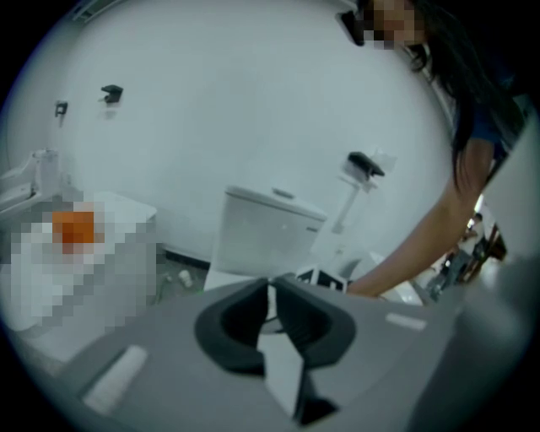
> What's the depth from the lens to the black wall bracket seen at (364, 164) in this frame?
0.689 m
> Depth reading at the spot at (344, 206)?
0.827 m
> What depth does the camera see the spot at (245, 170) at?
0.656 m
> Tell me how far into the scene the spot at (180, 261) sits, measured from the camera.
0.787 m
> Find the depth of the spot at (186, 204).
0.671 m
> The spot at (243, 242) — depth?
0.402 m
